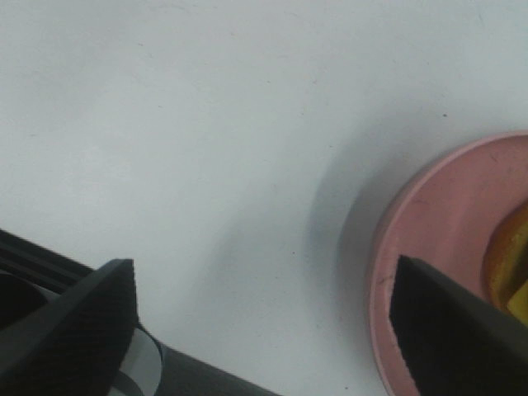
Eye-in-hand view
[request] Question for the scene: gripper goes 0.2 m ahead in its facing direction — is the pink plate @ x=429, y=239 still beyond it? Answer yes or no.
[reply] no
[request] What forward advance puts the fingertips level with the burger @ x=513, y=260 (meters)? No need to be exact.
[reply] 0.11 m in the pointing direction.
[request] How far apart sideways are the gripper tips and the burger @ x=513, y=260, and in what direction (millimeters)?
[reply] 150 mm right, approximately.
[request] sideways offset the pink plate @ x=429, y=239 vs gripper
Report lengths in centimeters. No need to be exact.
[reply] My estimate is 11 cm right.
